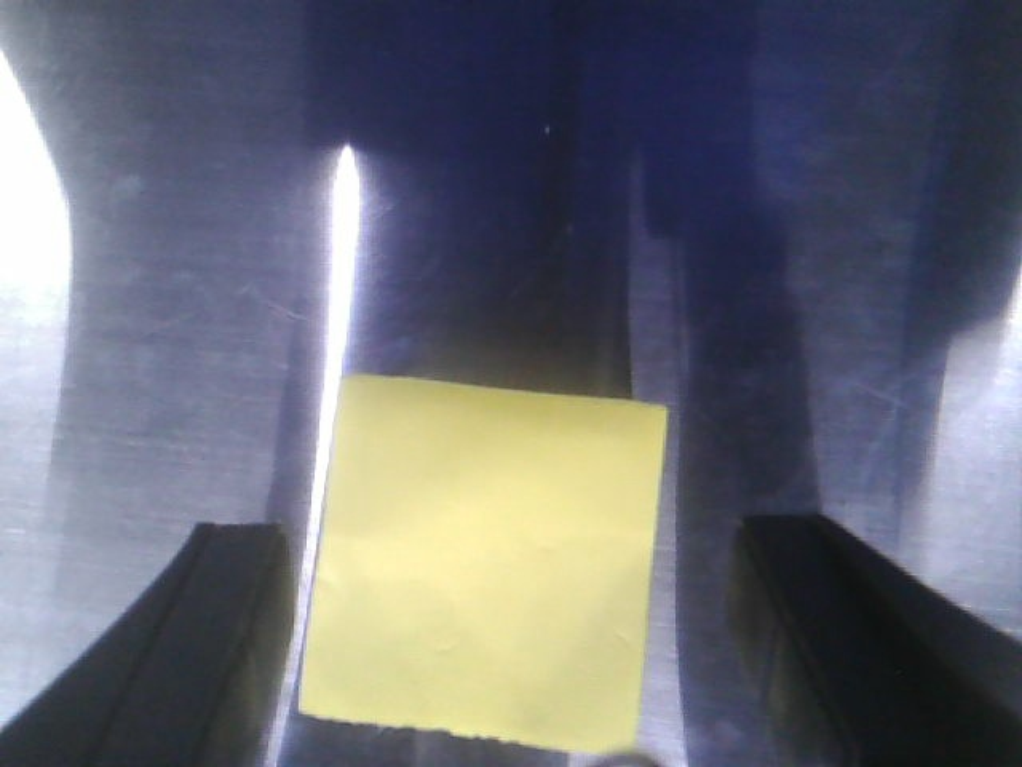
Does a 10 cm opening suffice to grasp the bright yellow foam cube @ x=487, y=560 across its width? yes
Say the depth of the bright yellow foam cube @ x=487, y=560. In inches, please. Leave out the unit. 5.7
